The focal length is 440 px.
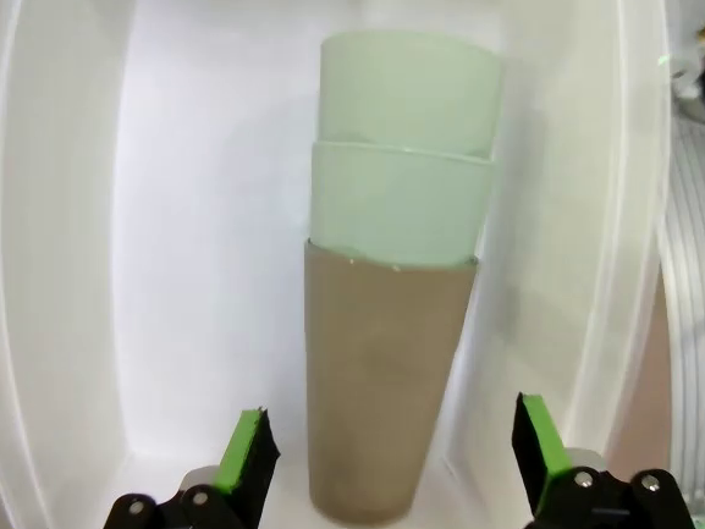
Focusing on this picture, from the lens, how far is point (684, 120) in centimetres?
58.5

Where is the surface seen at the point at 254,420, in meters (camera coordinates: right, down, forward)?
(-0.029, 0.046, 0.124)

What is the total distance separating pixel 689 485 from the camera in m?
0.437

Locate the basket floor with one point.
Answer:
[200,226]

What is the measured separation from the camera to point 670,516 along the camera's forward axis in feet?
0.214

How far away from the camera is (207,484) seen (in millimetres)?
95

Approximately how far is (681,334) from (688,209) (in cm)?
20.0

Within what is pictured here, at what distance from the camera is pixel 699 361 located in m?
0.481

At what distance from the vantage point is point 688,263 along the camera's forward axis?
519 mm

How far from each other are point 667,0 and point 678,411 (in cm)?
57.0

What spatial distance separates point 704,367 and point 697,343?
0.038 metres

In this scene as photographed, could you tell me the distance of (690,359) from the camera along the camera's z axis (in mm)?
480

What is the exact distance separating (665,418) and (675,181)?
41.1 centimetres

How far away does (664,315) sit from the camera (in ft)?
1.143

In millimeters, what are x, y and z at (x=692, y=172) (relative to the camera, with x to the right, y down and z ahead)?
(552, -155, 560)
